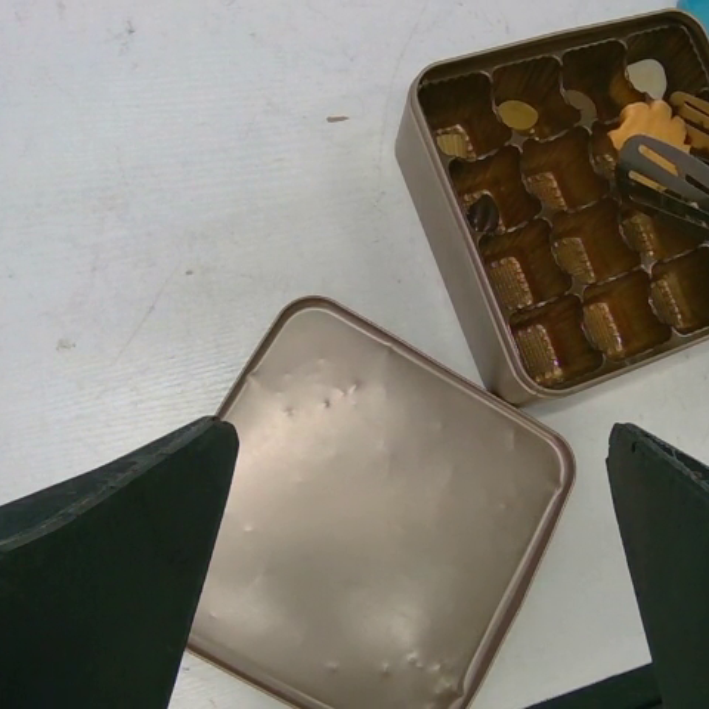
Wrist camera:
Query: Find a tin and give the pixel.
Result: (x=665, y=350)
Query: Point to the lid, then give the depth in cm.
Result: (x=386, y=504), 34 centimetres
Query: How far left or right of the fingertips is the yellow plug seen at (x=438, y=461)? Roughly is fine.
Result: No yellow plug in view, so I can't say.
